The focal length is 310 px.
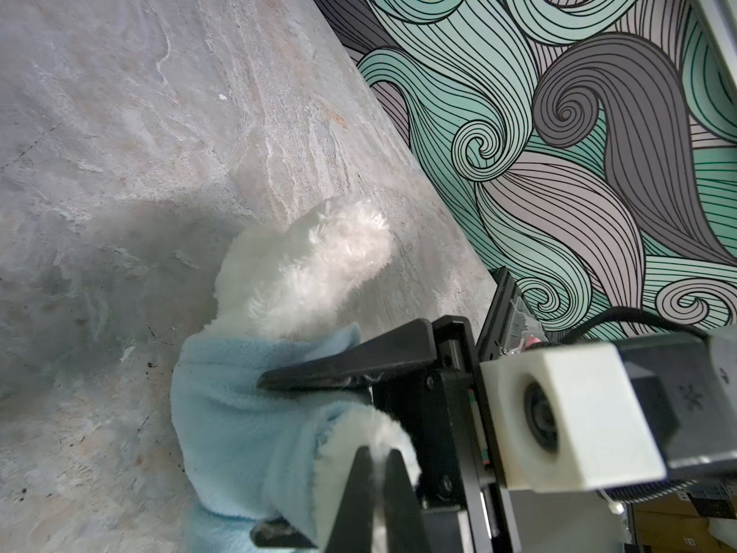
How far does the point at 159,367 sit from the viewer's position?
0.226 m

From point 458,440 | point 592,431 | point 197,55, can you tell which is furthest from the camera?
point 197,55

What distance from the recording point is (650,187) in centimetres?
51.4

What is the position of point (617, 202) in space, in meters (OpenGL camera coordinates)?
(0.441, 0.121, -0.546)

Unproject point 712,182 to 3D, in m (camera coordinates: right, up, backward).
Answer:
(0.532, 0.135, -0.475)

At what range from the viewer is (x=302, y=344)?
14.7 cm

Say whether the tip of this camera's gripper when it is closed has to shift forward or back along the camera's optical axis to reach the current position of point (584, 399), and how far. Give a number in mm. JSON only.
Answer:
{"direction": "back", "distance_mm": 21}

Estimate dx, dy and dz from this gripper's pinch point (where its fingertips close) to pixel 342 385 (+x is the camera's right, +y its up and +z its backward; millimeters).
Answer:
(-12, 9, -41)

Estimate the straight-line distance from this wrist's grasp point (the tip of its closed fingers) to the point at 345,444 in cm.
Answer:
1.0

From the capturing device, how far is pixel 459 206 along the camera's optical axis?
683 mm

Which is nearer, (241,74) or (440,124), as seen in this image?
(241,74)

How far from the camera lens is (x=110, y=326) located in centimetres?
21.7

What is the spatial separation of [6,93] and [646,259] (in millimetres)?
843

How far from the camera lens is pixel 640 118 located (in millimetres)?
483

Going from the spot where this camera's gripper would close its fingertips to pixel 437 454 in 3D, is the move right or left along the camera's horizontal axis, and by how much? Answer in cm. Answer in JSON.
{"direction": "right", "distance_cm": 3.0}

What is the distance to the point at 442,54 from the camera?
573mm

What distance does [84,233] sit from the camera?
0.745ft

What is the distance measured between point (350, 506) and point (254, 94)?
1.408 ft

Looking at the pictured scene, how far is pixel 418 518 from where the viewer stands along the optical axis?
0.213 ft

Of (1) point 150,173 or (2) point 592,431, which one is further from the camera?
(1) point 150,173

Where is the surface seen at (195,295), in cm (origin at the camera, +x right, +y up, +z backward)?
(-14.3, -1.5, -25.9)

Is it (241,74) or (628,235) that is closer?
(241,74)

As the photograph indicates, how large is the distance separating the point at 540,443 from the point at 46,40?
418 mm

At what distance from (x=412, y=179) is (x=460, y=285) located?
198mm

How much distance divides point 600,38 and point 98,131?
644 millimetres

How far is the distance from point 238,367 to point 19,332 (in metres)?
0.163

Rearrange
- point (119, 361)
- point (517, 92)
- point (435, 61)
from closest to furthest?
point (119, 361)
point (517, 92)
point (435, 61)
